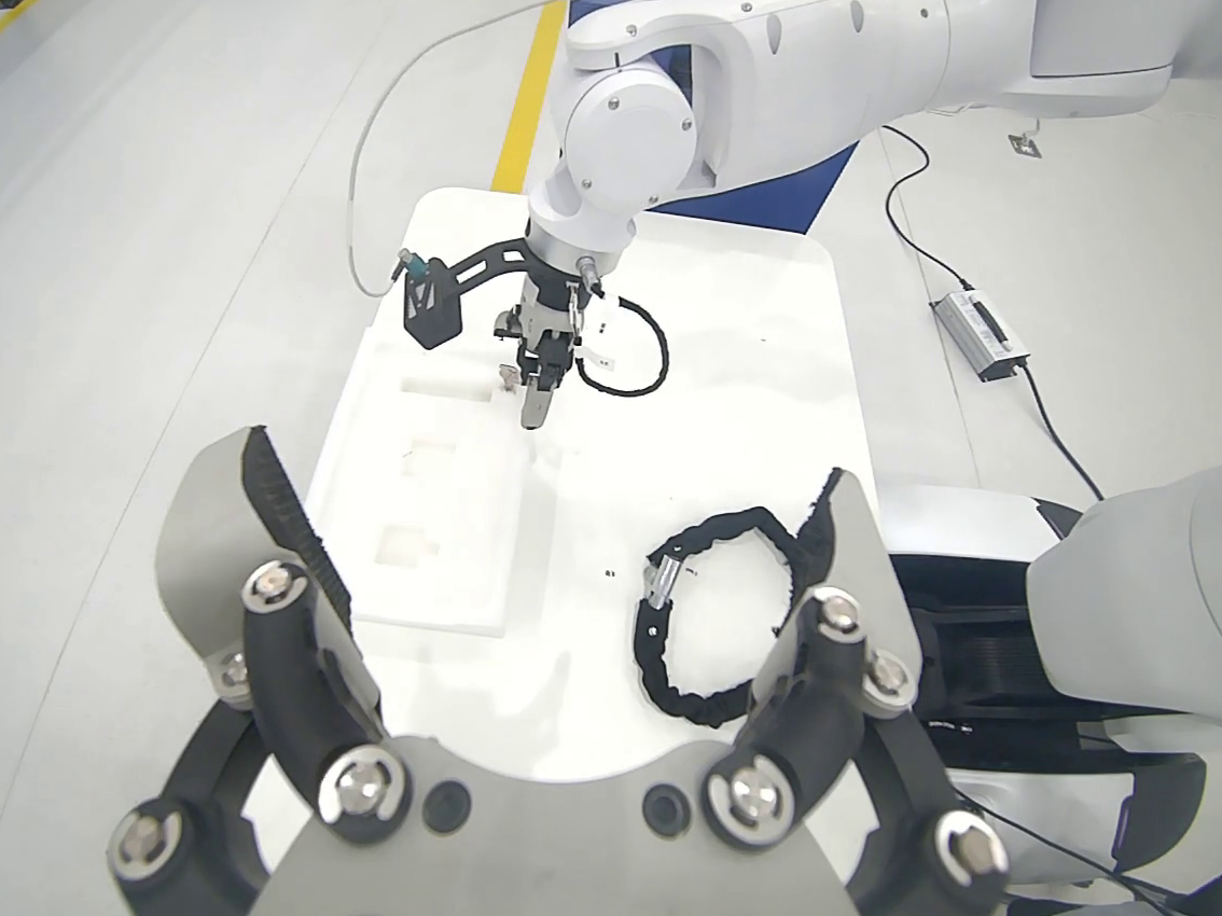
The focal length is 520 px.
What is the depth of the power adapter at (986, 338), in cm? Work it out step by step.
Actual size ≈ 28.4 cm
Edge pixels: (953, 292), (1011, 374)
Size in pixels = √((1011 − 953)² + (374 − 292)²) = 100 px
Depth = focal length × actual size / size in pixels = 520 × 28.4 / 100 = 147.7 cm
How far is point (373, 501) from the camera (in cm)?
48.4
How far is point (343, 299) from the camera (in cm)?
140.0
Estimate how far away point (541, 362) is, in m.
0.43
